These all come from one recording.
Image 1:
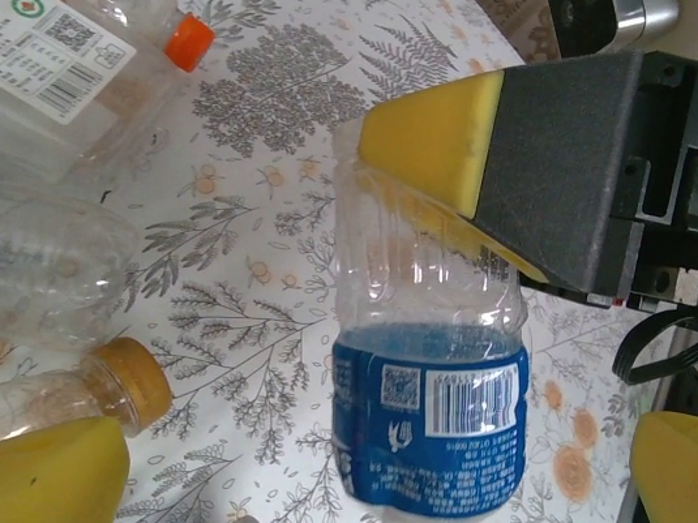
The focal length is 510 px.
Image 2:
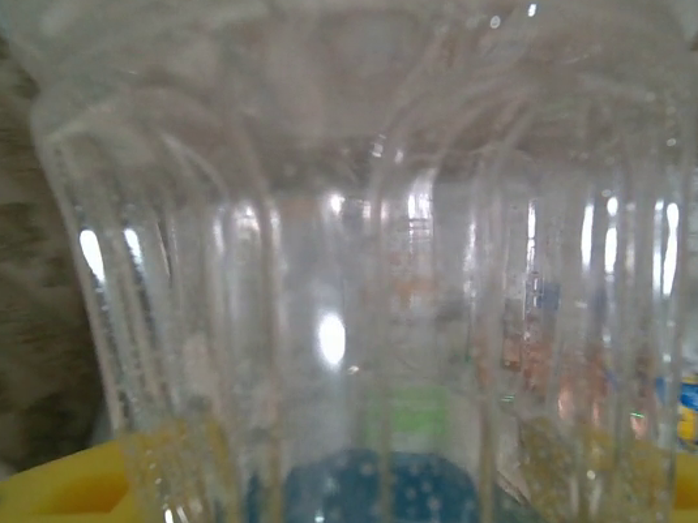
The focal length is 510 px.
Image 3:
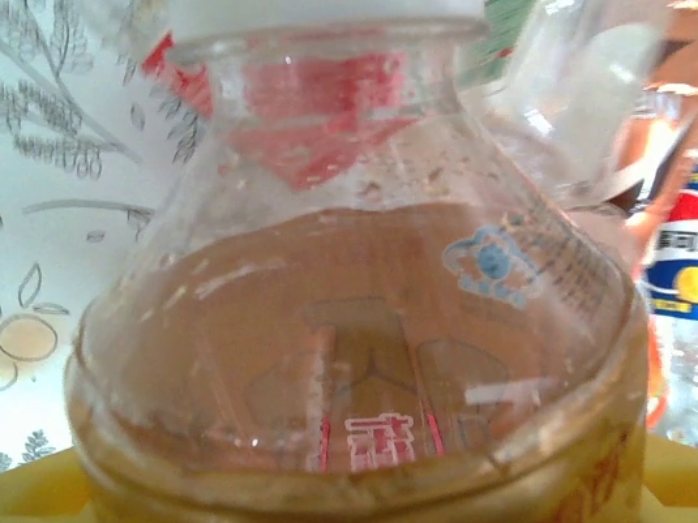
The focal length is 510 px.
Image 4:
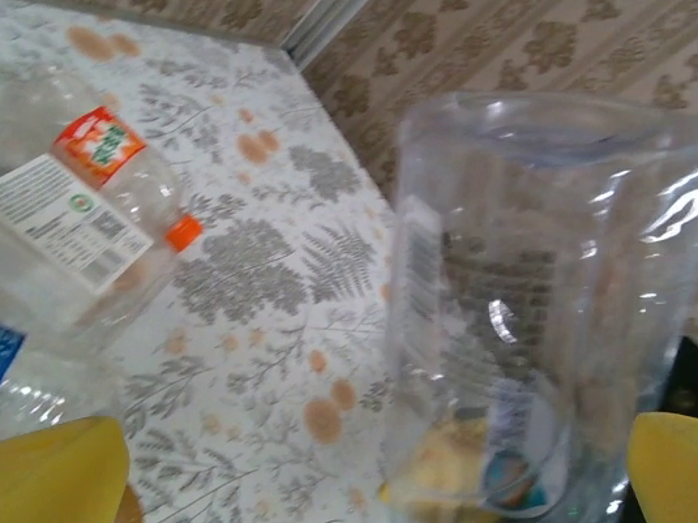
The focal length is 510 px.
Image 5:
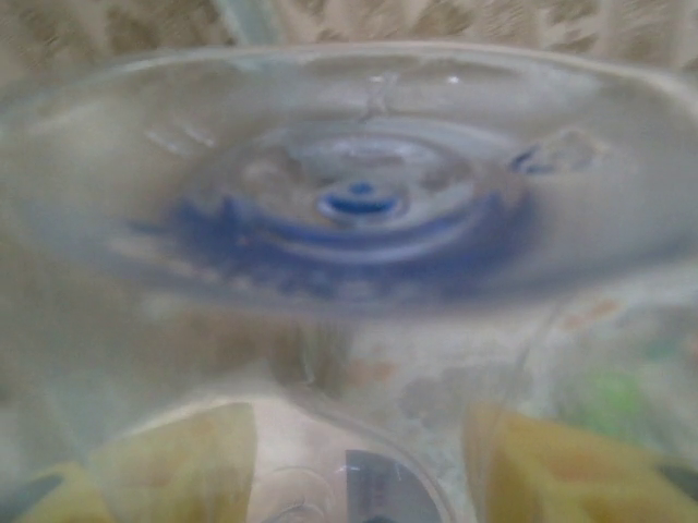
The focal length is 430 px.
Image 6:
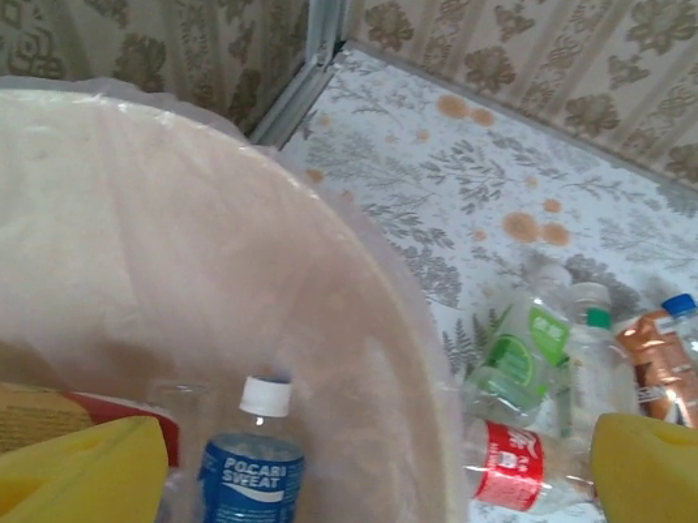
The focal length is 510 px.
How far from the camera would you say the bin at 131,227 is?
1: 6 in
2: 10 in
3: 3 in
2: 10 in
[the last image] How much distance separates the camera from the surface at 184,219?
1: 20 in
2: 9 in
2: 9 in
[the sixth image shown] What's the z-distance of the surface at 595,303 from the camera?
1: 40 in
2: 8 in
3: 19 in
3: 19 in
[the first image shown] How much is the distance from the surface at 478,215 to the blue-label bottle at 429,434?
2 in
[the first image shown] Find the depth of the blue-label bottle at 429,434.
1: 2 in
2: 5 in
2: 5 in
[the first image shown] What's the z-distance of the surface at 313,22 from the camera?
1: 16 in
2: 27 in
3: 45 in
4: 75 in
1: 16 in
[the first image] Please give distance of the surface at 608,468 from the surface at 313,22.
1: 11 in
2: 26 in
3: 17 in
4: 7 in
3: 17 in
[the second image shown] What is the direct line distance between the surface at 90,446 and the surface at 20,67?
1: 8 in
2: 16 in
2: 16 in
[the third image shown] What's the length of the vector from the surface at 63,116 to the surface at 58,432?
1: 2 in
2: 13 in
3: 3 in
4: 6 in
3: 3 in
